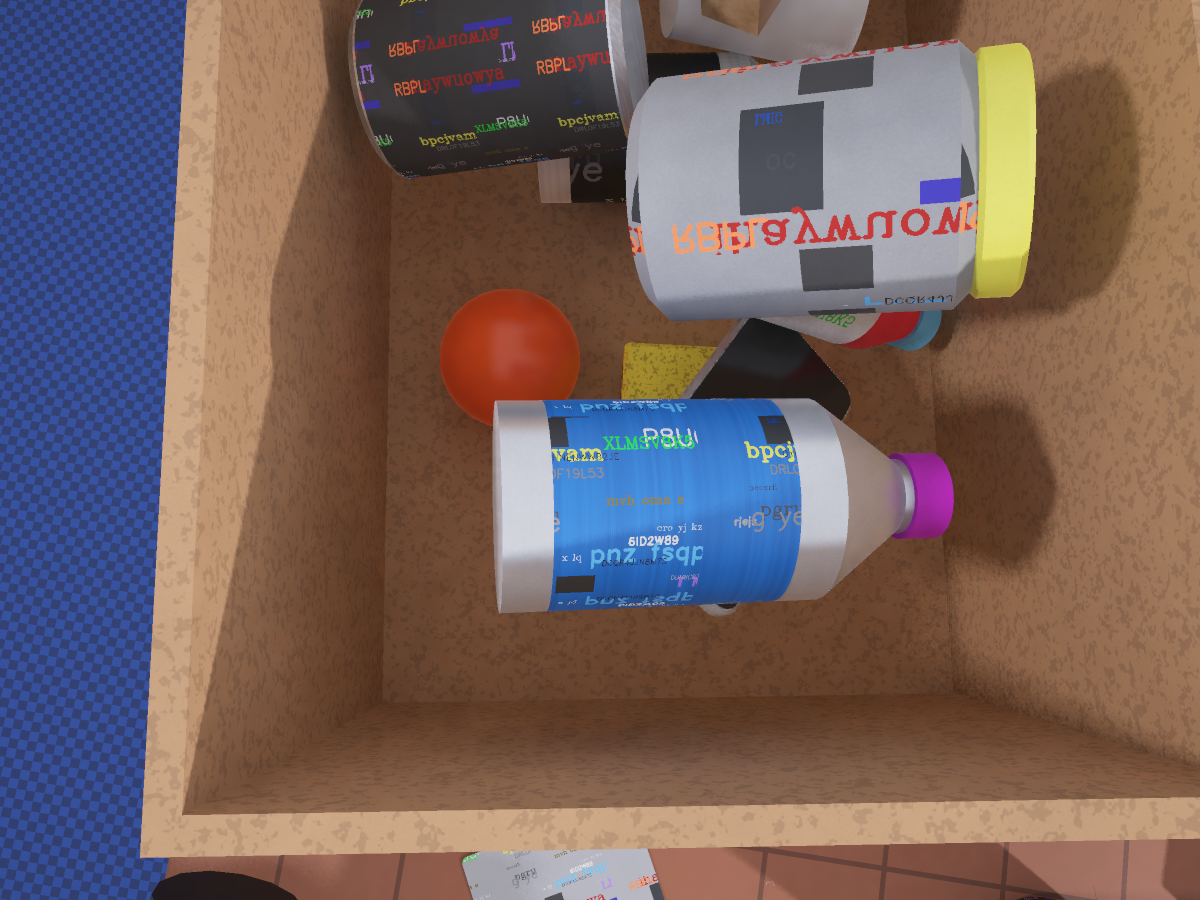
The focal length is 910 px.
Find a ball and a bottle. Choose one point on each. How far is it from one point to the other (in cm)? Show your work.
Ball: pixel (508, 352), depth ≈ 40.1 cm
Bottle: pixel (693, 502), depth ≈ 27.1 cm
Gap in the image plane ≈ 9.0 cm
Depth gap = 40.1 − 27.1 = 13.0 cm
Straight-line distance = √(gap in the image plane² + depth gap²) = √(9.0² + 13.0²) = 15.8 cm
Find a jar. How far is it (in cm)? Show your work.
Location: (835, 183)
Edge pixels: (626, 188), (1034, 171)
Size in pixels = √((1034 − 626)² + (188 − 171)²) = 408 px
Actual size ≈ 11.9 cm
Depth = focal length × actual size ÷ size in pixels = 910 × 11.9 ÷ 408 = 26.5 cm
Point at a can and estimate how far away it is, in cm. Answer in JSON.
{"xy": [495, 80], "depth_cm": 34.6}
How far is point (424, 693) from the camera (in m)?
0.444
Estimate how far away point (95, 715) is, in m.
1.311
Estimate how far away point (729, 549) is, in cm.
27.5
